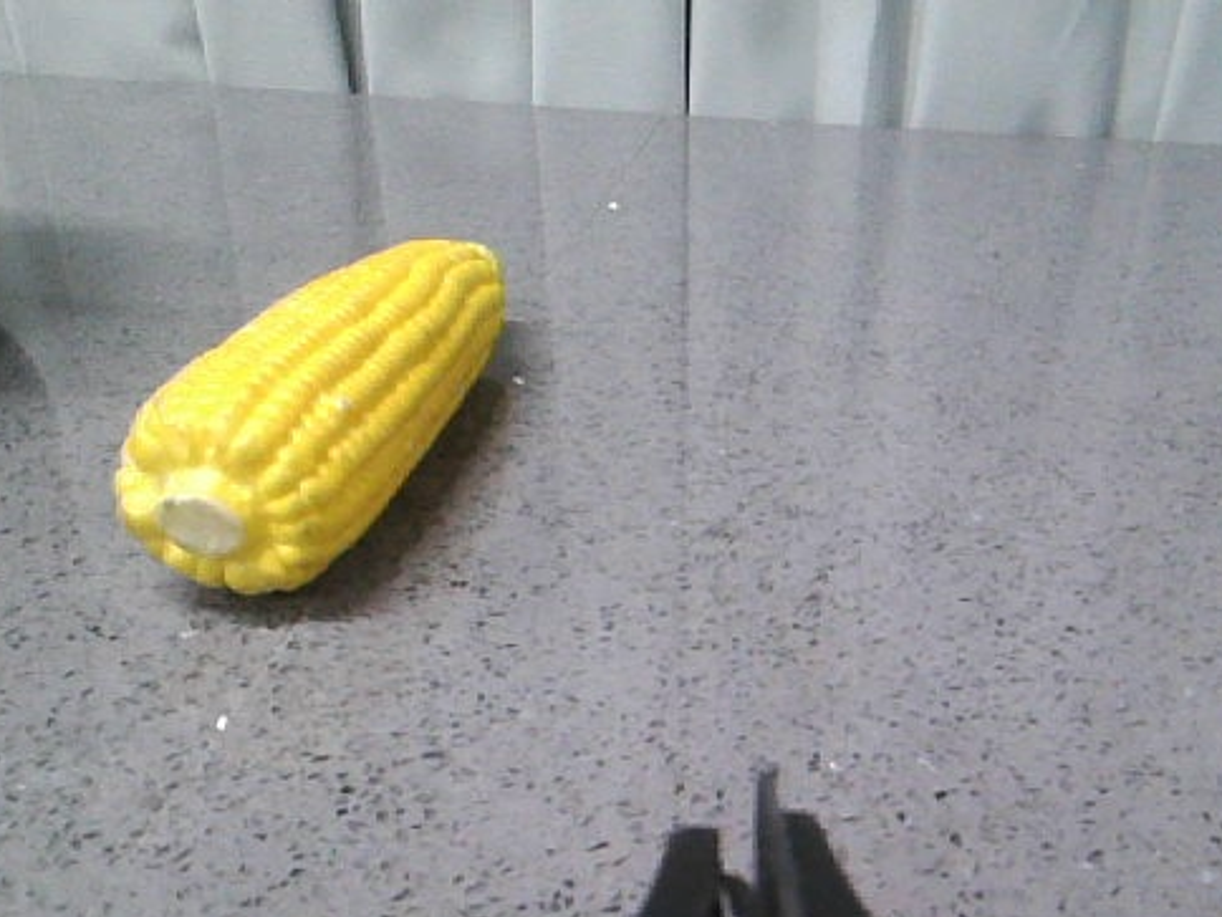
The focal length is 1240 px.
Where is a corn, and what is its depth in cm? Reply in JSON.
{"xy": [286, 435], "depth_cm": 25.5}
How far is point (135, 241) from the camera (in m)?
0.49
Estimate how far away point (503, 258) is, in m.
0.49
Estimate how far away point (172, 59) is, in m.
0.75
